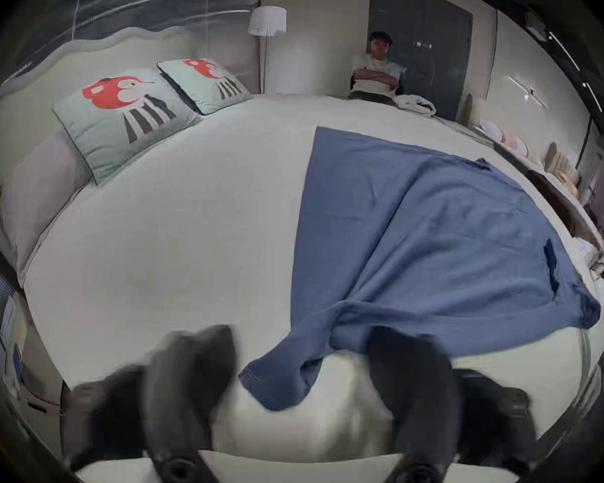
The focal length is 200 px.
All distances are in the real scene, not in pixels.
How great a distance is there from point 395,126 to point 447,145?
180 mm

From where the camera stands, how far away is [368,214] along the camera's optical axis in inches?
7.96

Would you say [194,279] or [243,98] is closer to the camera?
[194,279]

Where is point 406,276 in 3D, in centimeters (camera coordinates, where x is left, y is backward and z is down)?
(-9.2, -15.4, 3.0)

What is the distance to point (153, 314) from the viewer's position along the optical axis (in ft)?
0.416

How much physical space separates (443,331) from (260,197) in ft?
0.783

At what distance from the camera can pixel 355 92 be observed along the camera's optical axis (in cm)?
119.6

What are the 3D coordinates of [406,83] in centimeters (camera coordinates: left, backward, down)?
(-134.4, -175.9, -205.7)

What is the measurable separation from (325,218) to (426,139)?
0.507 metres

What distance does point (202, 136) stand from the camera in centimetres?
41.2

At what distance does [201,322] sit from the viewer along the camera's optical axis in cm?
12.8

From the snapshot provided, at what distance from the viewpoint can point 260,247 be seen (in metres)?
0.177

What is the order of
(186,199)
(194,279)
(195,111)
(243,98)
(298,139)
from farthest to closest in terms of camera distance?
1. (243,98)
2. (195,111)
3. (298,139)
4. (186,199)
5. (194,279)

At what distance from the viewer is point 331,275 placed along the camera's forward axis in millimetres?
155

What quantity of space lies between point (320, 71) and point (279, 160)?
2.528 meters

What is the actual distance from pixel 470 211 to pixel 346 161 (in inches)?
8.17

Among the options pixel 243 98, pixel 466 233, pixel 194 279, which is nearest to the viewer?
pixel 194 279

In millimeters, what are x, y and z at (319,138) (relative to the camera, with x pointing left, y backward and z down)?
(-34, -357, -205)

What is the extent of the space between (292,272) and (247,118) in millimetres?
562

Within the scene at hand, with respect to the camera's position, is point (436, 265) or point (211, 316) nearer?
point (211, 316)

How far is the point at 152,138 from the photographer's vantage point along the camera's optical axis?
382 millimetres

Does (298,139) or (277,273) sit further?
(298,139)

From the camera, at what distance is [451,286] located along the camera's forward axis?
0.481 ft
